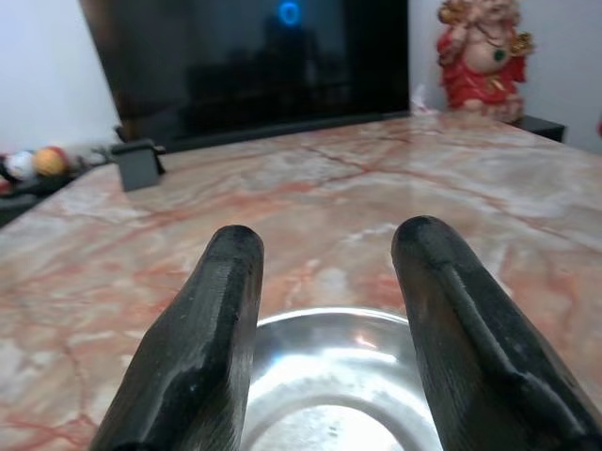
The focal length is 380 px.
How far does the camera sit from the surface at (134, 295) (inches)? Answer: It's roughly 13.9 inches from the lens.
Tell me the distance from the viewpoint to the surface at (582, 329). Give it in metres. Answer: That's 0.247 metres.
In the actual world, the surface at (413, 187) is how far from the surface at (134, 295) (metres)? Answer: About 0.348 metres.
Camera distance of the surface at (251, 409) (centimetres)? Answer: I'd say 22.0 centimetres.
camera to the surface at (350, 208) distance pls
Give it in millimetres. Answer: About 462 millimetres.
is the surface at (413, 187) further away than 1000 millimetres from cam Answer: no
